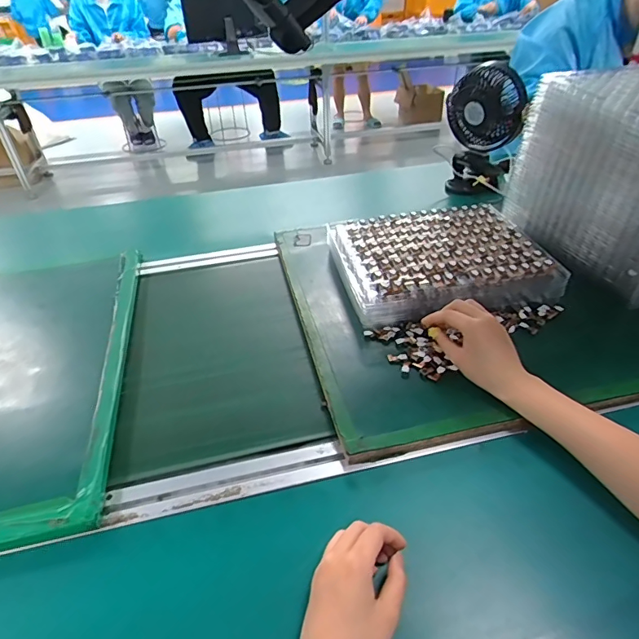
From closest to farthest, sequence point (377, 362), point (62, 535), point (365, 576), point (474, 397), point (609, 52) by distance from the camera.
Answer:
point (365, 576) < point (62, 535) < point (474, 397) < point (377, 362) < point (609, 52)

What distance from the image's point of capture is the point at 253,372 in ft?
1.934

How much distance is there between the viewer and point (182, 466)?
0.477 m

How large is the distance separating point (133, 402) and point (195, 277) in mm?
295

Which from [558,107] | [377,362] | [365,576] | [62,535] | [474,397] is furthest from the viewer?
[558,107]

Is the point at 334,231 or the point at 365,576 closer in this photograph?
the point at 365,576

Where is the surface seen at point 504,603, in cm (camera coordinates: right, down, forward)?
(15.3, 23.5, 37.4)

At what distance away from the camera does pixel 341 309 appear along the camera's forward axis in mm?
659

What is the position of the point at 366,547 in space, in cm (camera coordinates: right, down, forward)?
(3.6, 17.3, 34.4)

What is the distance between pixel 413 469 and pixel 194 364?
31.9cm

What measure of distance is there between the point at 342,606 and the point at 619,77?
801 mm

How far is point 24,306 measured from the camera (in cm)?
70.1

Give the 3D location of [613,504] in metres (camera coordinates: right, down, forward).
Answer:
(0.268, 0.169, 0.412)

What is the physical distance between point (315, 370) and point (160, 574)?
0.270 meters

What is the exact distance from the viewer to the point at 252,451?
49.4 cm

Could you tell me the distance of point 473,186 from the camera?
956 mm

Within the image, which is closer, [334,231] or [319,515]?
[319,515]

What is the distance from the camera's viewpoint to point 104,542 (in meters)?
0.402

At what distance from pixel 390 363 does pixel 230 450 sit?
0.212 meters

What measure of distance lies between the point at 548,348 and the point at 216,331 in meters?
0.454

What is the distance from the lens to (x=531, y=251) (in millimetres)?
636

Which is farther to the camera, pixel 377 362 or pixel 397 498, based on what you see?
pixel 377 362

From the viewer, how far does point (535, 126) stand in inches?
27.17
